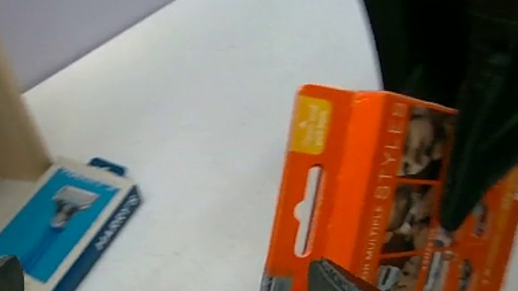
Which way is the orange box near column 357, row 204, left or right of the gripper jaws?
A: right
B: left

A

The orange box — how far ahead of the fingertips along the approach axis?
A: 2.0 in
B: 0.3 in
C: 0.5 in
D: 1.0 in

A

